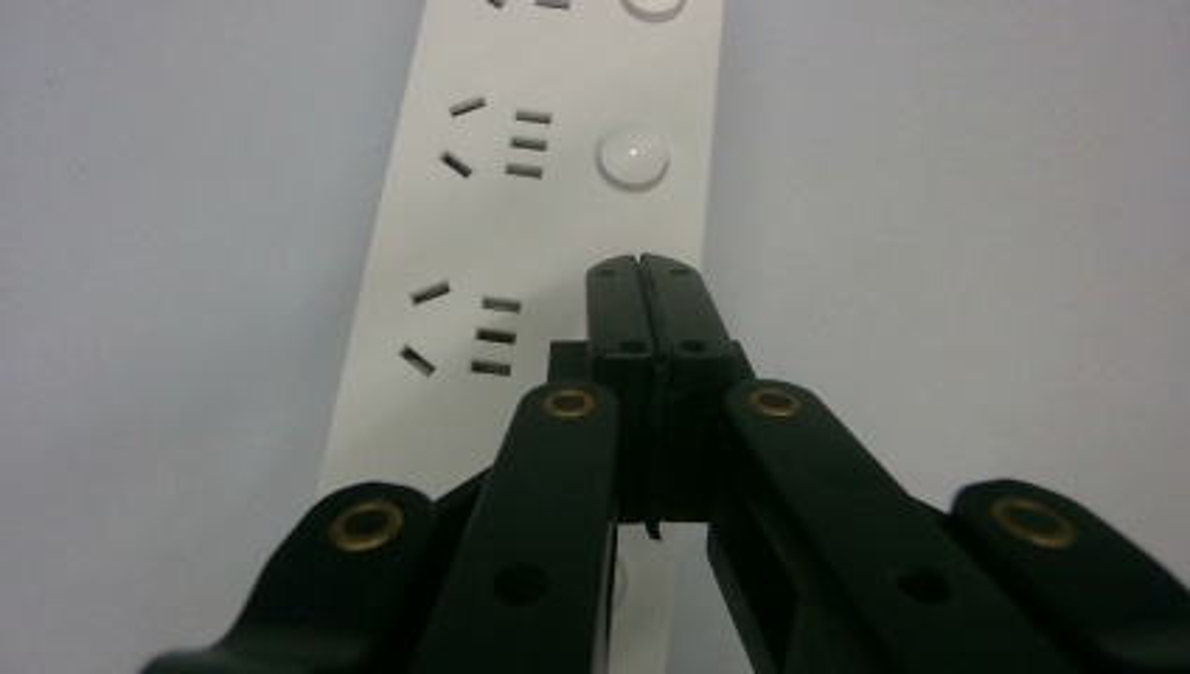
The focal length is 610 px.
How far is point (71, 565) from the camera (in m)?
0.137
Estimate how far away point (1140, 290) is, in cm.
16.3
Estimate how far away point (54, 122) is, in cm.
16.4
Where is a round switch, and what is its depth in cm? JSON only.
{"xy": [632, 155], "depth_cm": 13.4}
